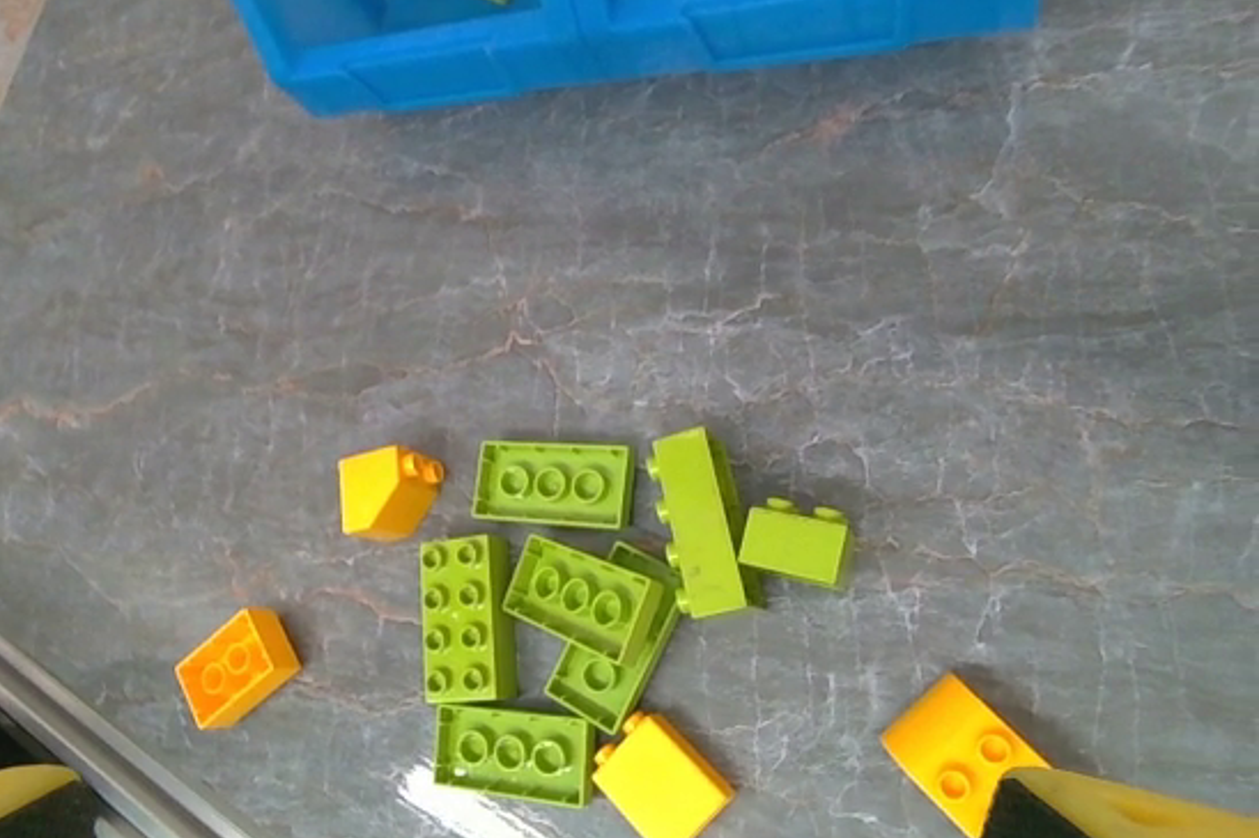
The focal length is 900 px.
Prompt: Moving from the lime green lego at pixel (x=807, y=547) to the small square orange brick at pixel (x=240, y=666), does the horizontal pixel coordinate increase?
Response: No.

Prompt: Which direction, as seen by the camera, would carry the small square orange brick at pixel (x=240, y=666) away from the lime green lego at pixel (x=807, y=547) rather than toward it: left or right?
Response: Left.

